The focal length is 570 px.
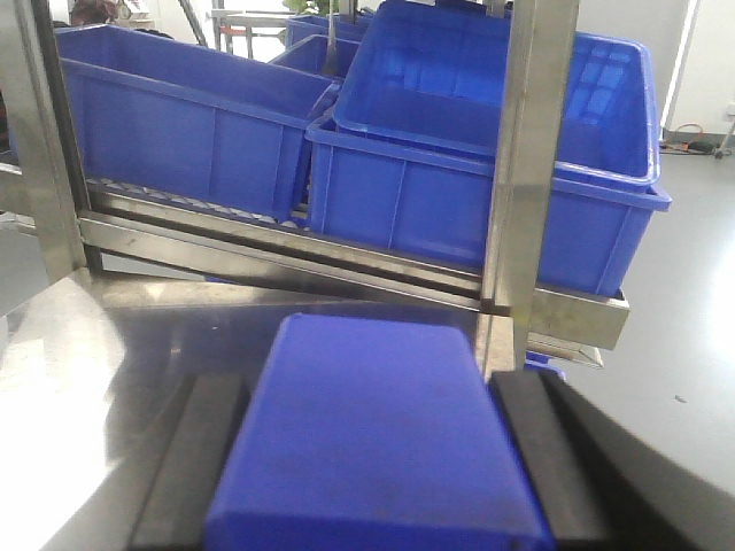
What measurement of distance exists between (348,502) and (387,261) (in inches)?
27.63

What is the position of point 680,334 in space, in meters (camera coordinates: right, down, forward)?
(1.181, 0.290, 2.154)

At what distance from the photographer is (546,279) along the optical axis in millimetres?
766

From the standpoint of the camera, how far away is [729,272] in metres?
2.614

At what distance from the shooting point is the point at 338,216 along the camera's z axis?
795 mm

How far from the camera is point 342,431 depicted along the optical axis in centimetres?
8.9

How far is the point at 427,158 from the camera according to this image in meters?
0.722

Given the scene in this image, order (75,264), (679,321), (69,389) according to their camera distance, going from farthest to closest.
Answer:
(679,321), (75,264), (69,389)

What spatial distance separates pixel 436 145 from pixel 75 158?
0.483m

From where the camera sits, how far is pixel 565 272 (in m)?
0.755

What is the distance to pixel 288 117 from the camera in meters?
0.794

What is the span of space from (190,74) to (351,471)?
3.549ft

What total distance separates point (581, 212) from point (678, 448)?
1234 millimetres

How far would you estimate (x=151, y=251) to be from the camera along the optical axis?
0.789 meters

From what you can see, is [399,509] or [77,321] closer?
[399,509]

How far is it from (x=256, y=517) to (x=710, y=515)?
0.055 meters

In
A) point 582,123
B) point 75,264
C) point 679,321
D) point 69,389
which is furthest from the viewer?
point 679,321

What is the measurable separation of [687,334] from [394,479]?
2413 mm

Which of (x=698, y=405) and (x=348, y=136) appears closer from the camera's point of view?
(x=348, y=136)

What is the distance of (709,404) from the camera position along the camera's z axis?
1.785 metres

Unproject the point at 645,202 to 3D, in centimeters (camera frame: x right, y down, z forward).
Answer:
(33.6, -6.7, 68.8)

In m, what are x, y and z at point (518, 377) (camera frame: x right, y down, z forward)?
(0.029, 0.023, 0.110)

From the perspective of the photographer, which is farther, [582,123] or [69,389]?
[582,123]
